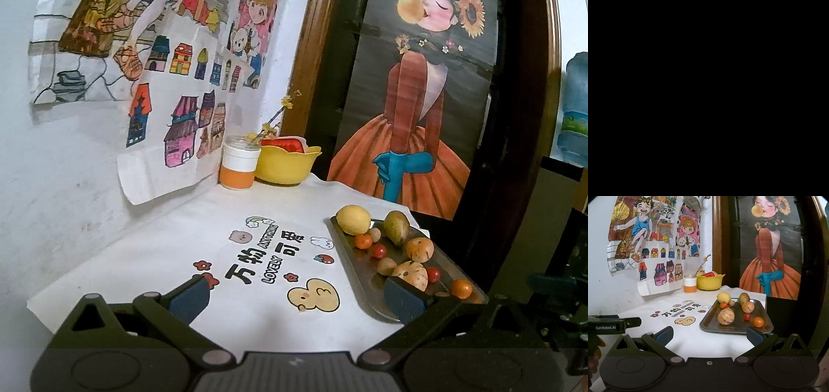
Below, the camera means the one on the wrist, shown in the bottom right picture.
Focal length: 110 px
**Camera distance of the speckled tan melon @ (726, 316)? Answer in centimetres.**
approx. 30.4 centimetres

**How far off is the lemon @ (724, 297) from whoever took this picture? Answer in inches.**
approx. 18.9 inches

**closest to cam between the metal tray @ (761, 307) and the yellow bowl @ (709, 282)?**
the metal tray

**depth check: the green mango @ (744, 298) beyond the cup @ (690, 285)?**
no

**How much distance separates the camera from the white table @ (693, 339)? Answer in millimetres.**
approx. 260 millimetres

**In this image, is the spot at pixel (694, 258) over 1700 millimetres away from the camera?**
no

